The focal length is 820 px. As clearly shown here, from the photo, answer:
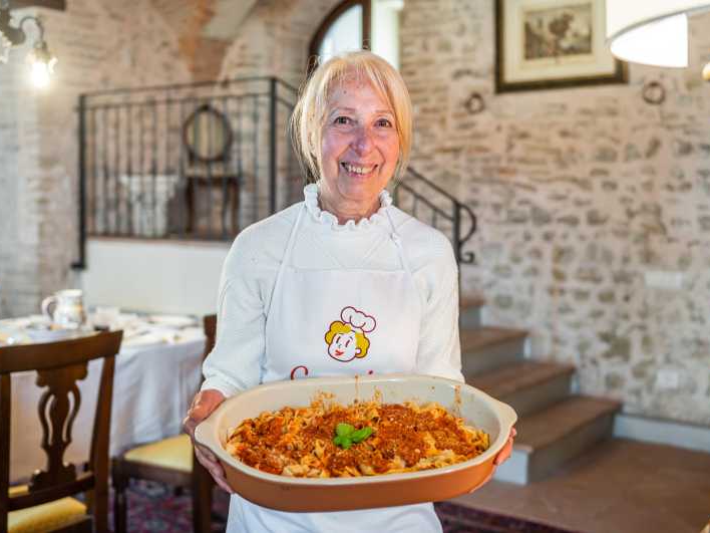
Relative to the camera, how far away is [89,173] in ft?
22.4

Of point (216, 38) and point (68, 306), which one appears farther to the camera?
point (216, 38)

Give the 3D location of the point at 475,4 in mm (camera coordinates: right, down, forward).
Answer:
(928, -2011, 6325)

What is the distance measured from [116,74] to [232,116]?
1282 mm

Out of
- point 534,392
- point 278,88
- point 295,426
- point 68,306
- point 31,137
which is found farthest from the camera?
point 278,88

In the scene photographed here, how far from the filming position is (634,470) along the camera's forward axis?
4.83 m

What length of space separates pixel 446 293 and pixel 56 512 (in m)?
1.63

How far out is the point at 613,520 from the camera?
395 centimetres

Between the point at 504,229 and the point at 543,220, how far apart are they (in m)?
0.31

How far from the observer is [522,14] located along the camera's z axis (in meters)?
6.04

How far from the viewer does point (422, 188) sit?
658 centimetres

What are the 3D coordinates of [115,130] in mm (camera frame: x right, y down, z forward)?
(-2037, -1153, 7009)

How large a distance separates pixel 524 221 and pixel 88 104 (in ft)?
11.9

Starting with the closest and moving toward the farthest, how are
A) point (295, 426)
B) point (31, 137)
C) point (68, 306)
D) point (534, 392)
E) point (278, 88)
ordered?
point (295, 426)
point (68, 306)
point (534, 392)
point (31, 137)
point (278, 88)

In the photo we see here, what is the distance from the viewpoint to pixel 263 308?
5.15 ft

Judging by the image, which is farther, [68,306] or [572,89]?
[572,89]

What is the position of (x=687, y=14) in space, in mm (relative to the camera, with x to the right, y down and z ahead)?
(338, -256, 837)

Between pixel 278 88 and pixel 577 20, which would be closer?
pixel 577 20

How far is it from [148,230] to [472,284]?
9.51ft

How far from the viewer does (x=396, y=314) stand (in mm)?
1557

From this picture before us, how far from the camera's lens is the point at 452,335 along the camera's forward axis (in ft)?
5.34

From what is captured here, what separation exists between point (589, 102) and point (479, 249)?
1.34 m

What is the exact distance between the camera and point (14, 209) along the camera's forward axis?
6.55m
